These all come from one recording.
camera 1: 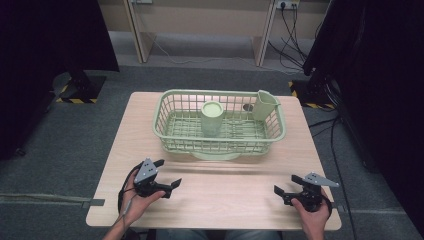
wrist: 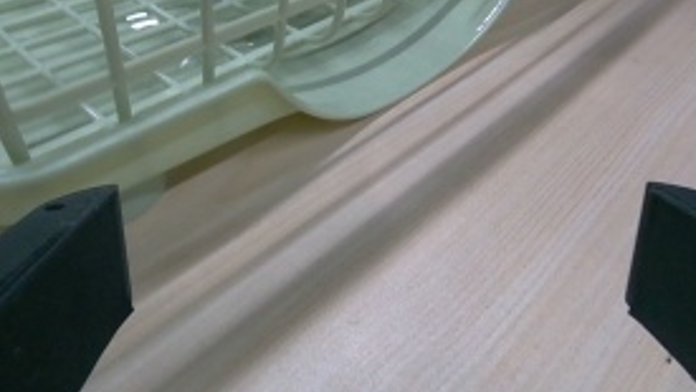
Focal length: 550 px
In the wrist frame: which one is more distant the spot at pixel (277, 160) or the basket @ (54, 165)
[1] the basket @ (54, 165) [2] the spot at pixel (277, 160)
2
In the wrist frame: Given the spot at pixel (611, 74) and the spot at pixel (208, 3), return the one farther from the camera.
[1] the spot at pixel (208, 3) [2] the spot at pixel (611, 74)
2
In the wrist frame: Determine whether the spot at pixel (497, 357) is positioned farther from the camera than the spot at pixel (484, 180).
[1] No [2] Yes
1
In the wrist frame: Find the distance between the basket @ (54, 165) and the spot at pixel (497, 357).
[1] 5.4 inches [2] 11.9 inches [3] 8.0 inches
1
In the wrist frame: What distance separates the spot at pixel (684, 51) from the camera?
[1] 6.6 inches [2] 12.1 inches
2
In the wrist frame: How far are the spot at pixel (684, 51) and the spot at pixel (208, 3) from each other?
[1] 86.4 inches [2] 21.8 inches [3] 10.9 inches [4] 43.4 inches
3
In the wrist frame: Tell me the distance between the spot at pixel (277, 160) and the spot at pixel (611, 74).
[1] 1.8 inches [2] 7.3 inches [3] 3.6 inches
2
